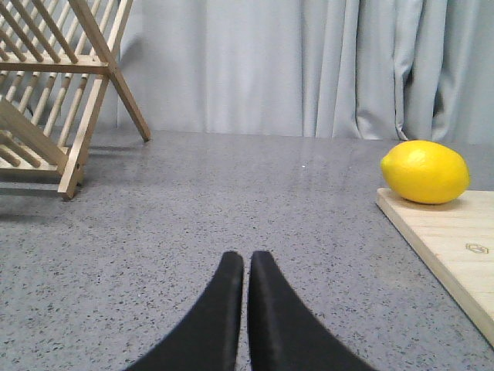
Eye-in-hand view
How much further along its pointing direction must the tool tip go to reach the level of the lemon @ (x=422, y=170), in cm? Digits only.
25

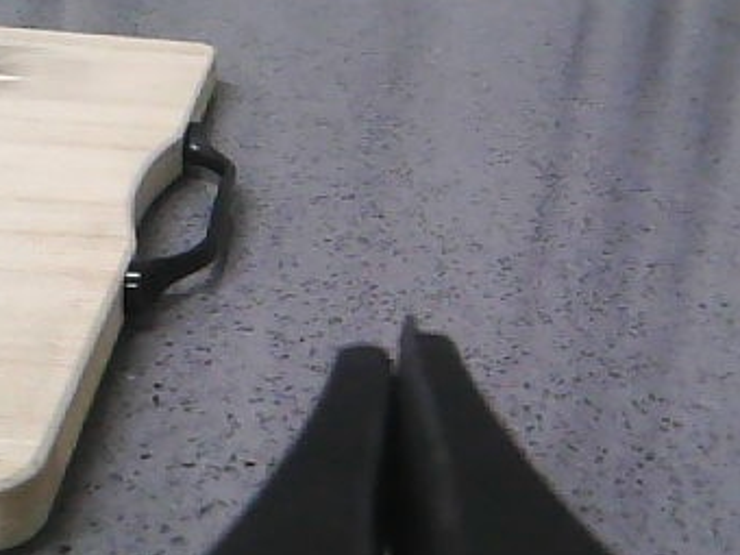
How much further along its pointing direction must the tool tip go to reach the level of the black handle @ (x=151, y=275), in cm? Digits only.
16

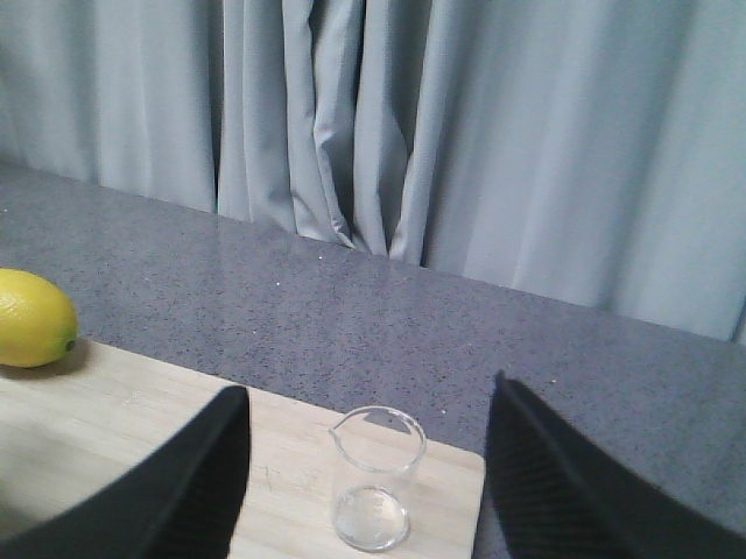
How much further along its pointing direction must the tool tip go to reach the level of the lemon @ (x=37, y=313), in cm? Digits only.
25

